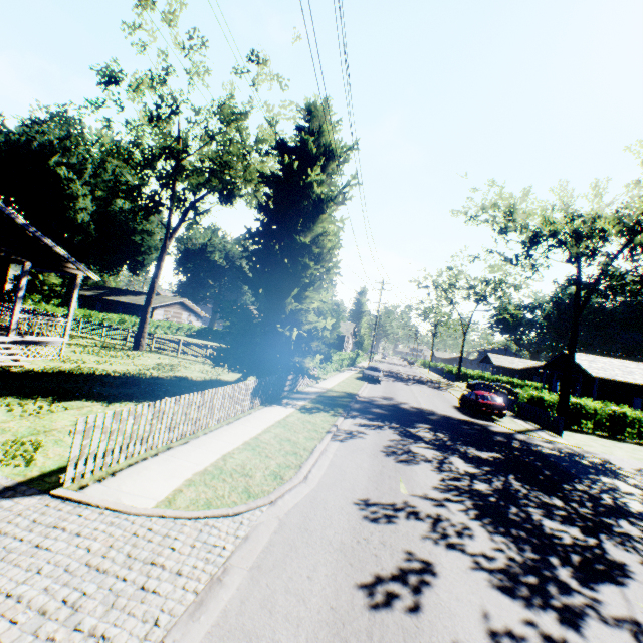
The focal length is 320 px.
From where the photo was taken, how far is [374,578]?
16.0 ft

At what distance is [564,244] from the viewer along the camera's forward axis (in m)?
26.8

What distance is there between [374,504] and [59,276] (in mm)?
76750

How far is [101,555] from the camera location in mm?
4324

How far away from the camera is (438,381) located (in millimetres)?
50000

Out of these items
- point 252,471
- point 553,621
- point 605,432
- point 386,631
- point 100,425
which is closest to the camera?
point 386,631

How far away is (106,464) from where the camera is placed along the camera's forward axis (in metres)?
6.45

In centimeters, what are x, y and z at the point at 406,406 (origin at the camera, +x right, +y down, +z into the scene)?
(561, 561, 2123)

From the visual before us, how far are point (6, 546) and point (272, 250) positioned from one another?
42.3ft

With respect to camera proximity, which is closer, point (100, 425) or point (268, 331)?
point (100, 425)

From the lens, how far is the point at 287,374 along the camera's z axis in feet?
57.5

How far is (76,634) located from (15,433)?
6312mm

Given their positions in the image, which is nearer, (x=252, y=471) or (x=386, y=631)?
(x=386, y=631)

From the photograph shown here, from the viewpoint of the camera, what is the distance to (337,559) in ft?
16.9

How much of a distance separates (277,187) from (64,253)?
35.7 feet

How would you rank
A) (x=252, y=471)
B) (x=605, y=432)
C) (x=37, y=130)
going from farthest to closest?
1. (x=37, y=130)
2. (x=605, y=432)
3. (x=252, y=471)

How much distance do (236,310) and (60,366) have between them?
830cm

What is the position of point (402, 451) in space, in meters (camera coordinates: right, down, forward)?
(2.87, 4.61, 11.39)

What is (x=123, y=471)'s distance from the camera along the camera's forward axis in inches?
255

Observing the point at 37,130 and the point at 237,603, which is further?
the point at 37,130

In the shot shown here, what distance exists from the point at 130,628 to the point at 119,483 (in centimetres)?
315

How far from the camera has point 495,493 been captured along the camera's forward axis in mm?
9031

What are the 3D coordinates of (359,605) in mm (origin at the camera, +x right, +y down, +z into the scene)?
(505, 3804, 4309)
